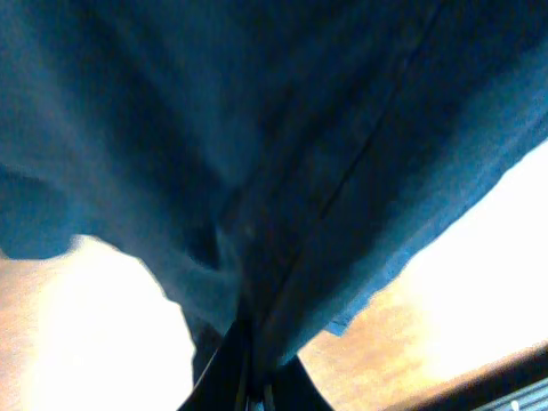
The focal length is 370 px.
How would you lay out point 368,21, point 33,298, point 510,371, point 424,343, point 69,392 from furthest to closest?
point 510,371, point 424,343, point 69,392, point 33,298, point 368,21

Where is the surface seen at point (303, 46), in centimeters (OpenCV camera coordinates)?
(1.4, -7.9, 18.4)

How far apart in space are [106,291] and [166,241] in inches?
2.70

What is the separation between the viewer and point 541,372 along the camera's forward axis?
1.195ft

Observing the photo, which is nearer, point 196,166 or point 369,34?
point 369,34

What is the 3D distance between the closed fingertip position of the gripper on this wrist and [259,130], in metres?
0.13

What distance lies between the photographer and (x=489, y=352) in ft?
1.09

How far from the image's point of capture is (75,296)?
9.31 inches

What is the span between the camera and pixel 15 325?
0.790 feet

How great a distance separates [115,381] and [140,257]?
129 mm

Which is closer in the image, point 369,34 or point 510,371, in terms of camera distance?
point 369,34

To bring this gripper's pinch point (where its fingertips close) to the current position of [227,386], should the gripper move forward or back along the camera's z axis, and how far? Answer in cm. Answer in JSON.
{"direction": "back", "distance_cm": 3.4}

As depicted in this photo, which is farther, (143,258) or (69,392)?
(69,392)

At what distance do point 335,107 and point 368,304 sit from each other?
0.516 ft

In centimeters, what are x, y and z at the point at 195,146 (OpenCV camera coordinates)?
(-4.3, -3.2, 20.1)

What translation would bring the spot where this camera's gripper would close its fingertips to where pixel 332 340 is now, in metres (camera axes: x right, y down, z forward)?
(0.051, 0.073, 0.199)

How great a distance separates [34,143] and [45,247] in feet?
0.20

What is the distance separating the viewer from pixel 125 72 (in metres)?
0.18

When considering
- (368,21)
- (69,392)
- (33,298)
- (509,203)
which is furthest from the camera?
(69,392)

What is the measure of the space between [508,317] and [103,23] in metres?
0.36

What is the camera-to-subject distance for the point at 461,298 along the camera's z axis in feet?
0.96

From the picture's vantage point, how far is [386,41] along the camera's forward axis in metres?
0.18

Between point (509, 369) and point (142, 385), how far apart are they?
0.33 metres

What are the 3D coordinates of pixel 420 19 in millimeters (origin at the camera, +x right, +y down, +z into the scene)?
(69, -88, 178)

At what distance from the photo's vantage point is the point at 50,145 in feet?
0.61

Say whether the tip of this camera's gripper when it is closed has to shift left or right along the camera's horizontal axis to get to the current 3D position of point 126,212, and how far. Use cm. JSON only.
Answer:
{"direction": "left", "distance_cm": 7.7}

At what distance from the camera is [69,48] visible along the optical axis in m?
0.16
